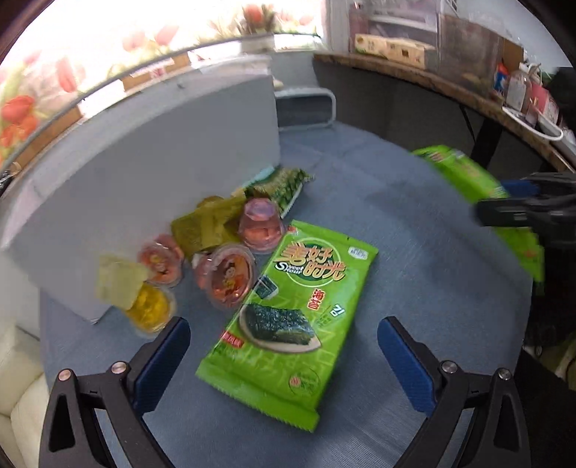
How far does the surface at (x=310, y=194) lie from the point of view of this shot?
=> 24.0 centimeters
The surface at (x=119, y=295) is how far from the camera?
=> 12.0 centimeters
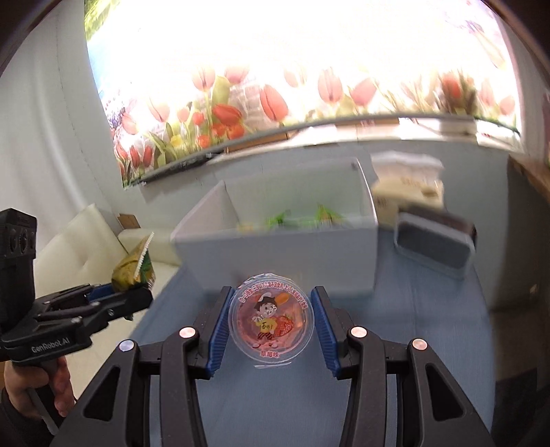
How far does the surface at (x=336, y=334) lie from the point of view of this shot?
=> 7.6 centimeters
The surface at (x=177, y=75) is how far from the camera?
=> 42.4 centimeters
